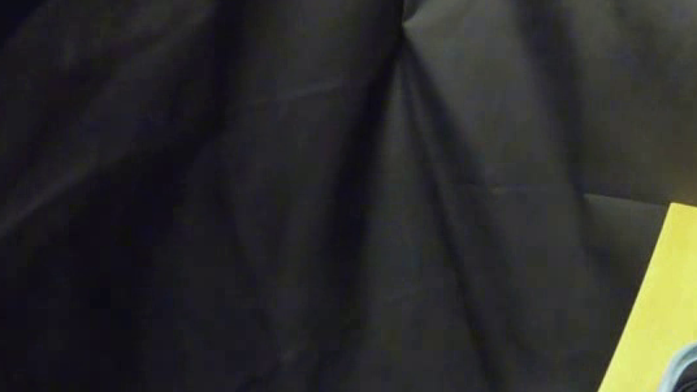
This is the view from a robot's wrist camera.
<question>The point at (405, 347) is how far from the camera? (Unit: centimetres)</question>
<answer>62.6 centimetres or so.</answer>
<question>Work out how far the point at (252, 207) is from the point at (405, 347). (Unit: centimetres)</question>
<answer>I get 34.9 centimetres.</answer>
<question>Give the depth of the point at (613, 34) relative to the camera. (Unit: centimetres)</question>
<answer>I'd estimate 42.3 centimetres.</answer>
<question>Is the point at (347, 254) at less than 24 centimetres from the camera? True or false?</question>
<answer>False</answer>
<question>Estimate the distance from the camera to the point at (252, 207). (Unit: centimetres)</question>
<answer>Roughly 52.0 centimetres.</answer>
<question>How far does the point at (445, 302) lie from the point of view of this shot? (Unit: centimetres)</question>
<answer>Looks like 65.1 centimetres.</answer>
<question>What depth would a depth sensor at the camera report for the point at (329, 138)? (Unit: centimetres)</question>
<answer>55.5 centimetres, roughly.</answer>
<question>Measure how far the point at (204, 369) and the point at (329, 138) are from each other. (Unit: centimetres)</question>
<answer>Just about 36.7 centimetres.</answer>
